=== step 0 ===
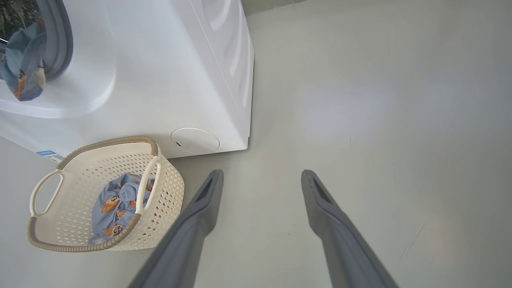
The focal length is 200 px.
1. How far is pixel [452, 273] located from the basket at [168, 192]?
50.9cm.
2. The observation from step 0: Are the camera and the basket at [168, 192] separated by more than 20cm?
Yes.
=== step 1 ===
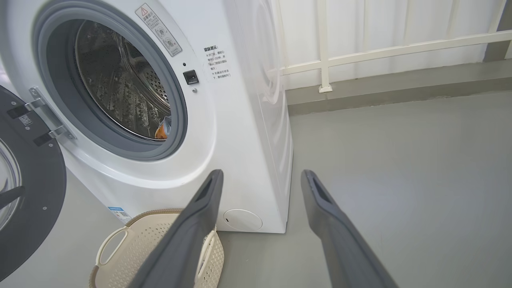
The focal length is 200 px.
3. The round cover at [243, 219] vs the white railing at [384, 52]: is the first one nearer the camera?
Yes.
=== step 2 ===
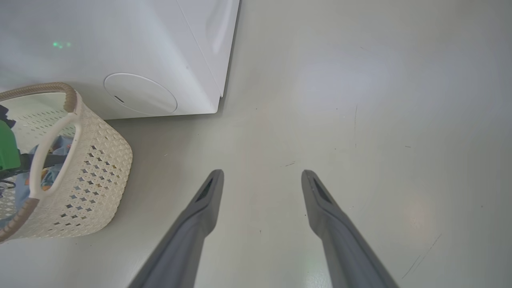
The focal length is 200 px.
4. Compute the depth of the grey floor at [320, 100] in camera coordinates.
35.4cm.
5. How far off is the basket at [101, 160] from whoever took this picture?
28.9cm.
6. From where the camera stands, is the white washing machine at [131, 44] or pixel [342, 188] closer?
The white washing machine at [131, 44].
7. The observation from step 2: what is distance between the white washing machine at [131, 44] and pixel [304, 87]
27.9cm.
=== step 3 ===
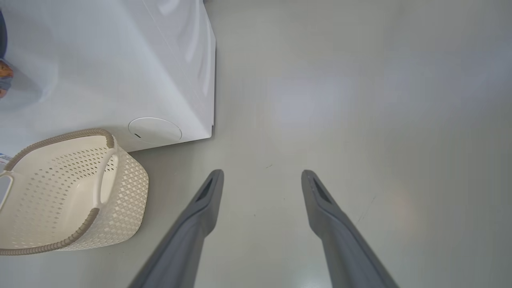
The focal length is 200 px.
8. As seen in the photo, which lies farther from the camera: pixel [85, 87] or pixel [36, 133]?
Pixel [36, 133].
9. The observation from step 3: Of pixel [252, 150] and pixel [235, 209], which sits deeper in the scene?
Pixel [252, 150].
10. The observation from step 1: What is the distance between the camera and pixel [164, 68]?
33.5cm.
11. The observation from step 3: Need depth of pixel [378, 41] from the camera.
57.0cm.
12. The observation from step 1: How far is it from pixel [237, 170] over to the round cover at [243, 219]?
18.7cm.
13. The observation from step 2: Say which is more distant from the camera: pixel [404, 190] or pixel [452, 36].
Pixel [452, 36].
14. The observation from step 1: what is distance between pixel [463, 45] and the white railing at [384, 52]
37.3cm.
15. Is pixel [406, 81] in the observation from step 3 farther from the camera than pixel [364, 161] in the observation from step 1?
No.
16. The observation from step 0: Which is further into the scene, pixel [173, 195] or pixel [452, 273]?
Pixel [173, 195].
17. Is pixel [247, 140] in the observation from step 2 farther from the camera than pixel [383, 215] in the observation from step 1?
No.
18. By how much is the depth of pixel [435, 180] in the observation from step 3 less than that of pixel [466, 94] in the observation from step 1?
52.3cm.
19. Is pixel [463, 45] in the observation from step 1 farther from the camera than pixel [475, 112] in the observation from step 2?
Yes.
